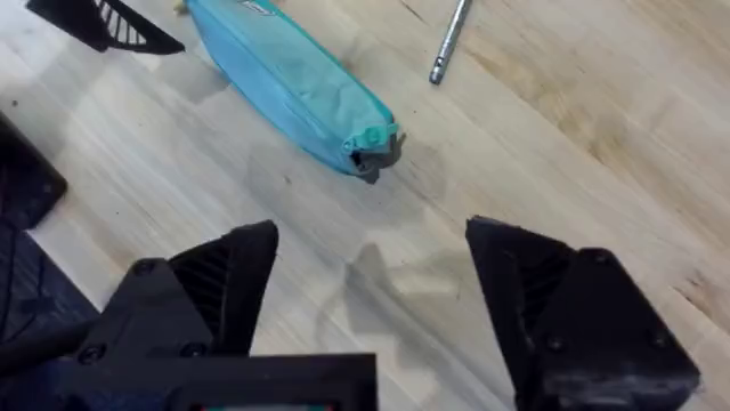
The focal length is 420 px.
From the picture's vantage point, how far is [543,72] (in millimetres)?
400

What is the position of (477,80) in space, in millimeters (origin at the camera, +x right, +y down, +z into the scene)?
(105, -116, 407)

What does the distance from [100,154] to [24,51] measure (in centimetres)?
15.7

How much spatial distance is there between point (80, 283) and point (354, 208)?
30.6cm

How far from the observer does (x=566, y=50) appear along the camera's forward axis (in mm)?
399

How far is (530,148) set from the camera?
396mm

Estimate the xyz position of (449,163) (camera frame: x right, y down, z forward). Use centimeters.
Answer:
(7.8, -3.5, 40.5)

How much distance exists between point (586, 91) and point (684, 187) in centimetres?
12.3

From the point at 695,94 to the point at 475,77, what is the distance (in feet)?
0.65

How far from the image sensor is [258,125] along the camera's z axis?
0.43 m

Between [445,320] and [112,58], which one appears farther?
[112,58]

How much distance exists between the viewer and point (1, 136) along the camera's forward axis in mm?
450

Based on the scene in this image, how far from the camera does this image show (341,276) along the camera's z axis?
16.15 inches

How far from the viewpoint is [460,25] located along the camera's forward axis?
408 mm

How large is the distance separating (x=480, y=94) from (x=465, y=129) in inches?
1.48

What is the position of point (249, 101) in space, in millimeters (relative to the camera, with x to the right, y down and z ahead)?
(-126, -103, 435)

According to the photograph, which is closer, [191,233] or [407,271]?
[407,271]

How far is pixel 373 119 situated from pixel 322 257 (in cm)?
15.3

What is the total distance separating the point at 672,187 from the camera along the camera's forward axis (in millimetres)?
379

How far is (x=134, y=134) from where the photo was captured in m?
0.45

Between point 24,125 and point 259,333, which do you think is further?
point 24,125
